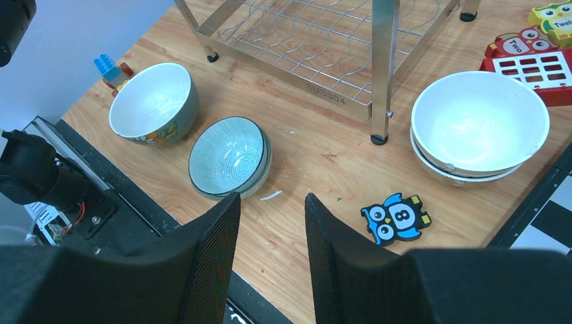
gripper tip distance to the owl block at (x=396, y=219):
23.5 centimeters
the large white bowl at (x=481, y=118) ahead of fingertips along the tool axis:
16.3 centimeters
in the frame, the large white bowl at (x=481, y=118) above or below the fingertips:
Above
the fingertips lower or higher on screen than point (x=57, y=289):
Higher
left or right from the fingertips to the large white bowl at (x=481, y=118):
Right
